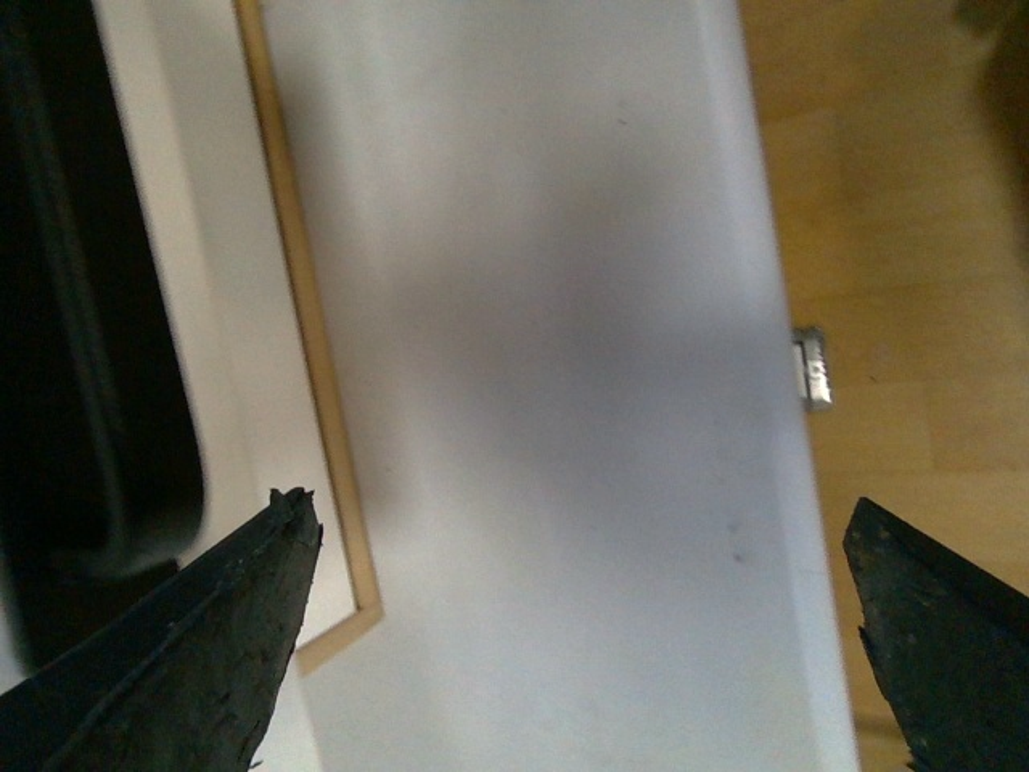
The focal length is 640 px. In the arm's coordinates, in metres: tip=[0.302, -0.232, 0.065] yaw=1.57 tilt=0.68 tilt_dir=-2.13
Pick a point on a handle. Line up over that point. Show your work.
Handle: at (81, 370)
Spot straight below the gripper: (760, 400)
Error right in the image ≈ -0.062 m
Error up in the image ≈ 0.021 m
Image right, in the arm's axes = (cos(yaw), sin(yaw)) = (cos(1.57), sin(1.57)) = (0.001, 1.000)
Image up, in the arm's axes = (-sin(yaw), cos(yaw)) = (-1.000, 0.001)
Move = error right * image right + error up * image up = -0.062 * (0.001, 1.000) + 0.021 * (-1.000, 0.001) = (-0.021, -0.062) m
New position = tip + move = (0.302, -0.232) + (-0.021, -0.062) = (0.281, -0.294) m
Distance to move = sqrt((-0.021)^2 + (-0.062)^2) = 0.065 m
Lined up before moving (within 0.02 m)? 0.065 >= 0.02, so no
